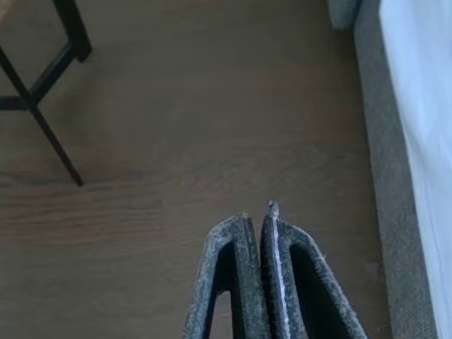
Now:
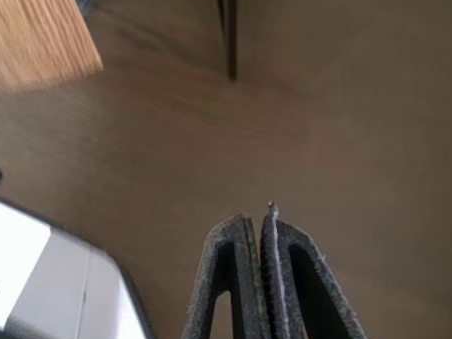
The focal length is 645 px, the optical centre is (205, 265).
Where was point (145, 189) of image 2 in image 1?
[44, 306]
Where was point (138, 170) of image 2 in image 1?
[32, 292]
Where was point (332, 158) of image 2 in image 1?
[188, 215]
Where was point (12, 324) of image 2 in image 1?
out of view
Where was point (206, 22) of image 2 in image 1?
[39, 147]
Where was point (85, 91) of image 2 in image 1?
out of view
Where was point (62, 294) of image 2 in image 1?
out of view
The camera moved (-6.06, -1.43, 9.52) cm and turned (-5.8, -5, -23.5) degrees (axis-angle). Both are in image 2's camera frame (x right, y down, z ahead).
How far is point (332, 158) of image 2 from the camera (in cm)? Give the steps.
In image 1: (188, 215)
Lens distortion: small
Without the rotation = (188, 215) rotated by (5.8, 5, 23.5) degrees = (278, 159)
Parallax in x = 278 - 332 = -54 px
Pixels from centre = 278 - 205 = 73 px
Depth = (focal length * move right - pixels from centre * move ahead) / parallax = (645 * (-6.06) - 73 * 9.52) / (-54) = (-3908.7 - 694.96) / (-54) = -4603.66 / (-54) = 85.3 cm
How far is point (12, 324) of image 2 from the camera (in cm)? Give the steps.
In image 1: out of view, so can't triangulate
Depth ≈ 61.1 cm
